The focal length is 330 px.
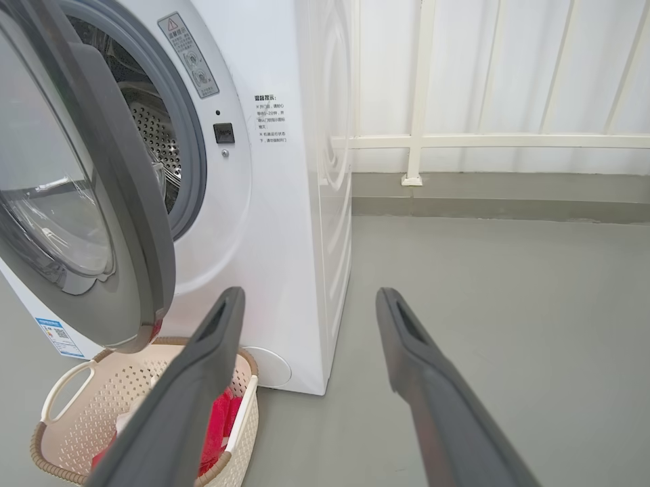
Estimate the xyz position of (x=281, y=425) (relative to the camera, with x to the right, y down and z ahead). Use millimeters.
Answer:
(-74, 301, 537)

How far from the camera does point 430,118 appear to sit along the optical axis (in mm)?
1161

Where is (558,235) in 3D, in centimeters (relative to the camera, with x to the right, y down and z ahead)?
(69.3, -2.5, 103.7)

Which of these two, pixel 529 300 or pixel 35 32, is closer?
pixel 35 32

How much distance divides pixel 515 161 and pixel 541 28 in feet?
1.407

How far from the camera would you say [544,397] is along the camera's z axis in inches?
22.71

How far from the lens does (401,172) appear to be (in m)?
1.242

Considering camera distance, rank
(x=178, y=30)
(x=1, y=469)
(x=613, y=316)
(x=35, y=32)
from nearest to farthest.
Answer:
1. (x=35, y=32)
2. (x=178, y=30)
3. (x=1, y=469)
4. (x=613, y=316)

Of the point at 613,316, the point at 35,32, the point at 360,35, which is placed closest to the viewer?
the point at 35,32

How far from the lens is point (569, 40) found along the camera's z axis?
977mm

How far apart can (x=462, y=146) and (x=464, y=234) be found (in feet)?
0.996

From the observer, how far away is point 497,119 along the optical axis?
1.141m

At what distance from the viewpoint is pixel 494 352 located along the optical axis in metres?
0.666

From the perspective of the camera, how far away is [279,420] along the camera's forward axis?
1.786 feet

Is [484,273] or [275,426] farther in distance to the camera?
[484,273]

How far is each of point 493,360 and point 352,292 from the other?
0.327m

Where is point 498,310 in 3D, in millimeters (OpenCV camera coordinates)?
(383, 151, 770)

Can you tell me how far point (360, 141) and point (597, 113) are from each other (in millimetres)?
759

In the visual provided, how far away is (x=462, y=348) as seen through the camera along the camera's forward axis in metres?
0.680

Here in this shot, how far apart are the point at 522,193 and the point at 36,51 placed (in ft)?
4.273

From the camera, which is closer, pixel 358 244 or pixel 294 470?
pixel 294 470

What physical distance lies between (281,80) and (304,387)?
1.517ft

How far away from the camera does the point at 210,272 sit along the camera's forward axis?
463 millimetres
